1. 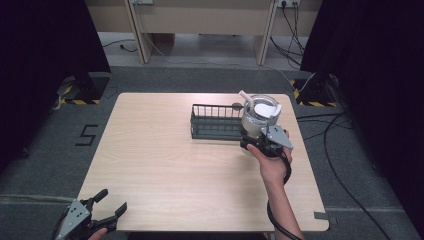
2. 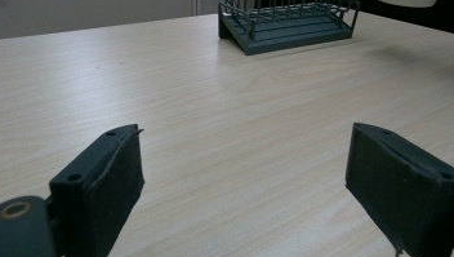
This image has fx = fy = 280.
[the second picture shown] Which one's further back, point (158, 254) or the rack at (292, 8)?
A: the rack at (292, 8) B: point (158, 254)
A
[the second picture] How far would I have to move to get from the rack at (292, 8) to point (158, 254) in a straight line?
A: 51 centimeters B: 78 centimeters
A
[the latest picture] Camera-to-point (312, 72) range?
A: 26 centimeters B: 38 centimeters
B
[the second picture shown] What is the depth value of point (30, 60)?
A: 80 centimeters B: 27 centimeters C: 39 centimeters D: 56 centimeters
C
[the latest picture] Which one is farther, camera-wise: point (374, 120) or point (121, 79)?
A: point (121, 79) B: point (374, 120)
A
